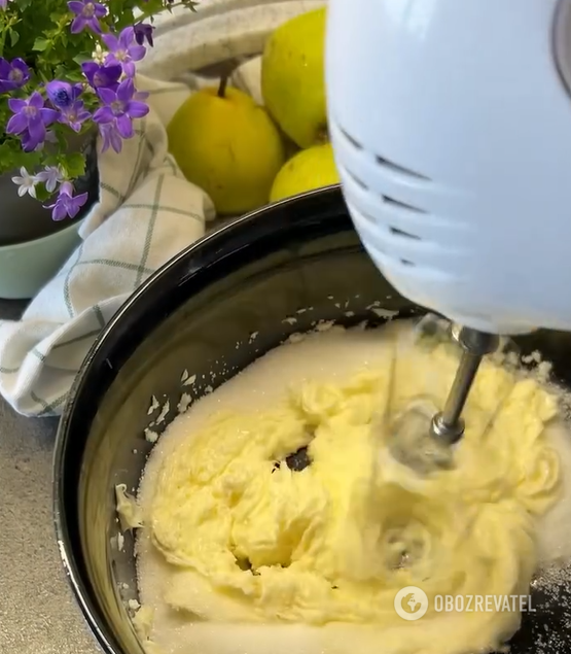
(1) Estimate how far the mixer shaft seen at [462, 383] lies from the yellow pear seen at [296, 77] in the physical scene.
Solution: Approx. 0.250 m.
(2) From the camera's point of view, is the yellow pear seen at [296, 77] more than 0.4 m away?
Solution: Yes.
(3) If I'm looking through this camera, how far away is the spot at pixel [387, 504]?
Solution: Approx. 0.727 m.
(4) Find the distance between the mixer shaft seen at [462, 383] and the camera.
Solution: Approx. 0.644 m.
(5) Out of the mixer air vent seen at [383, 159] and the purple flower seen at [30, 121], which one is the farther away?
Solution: The purple flower.
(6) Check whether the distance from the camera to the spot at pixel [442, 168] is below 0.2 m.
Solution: No.
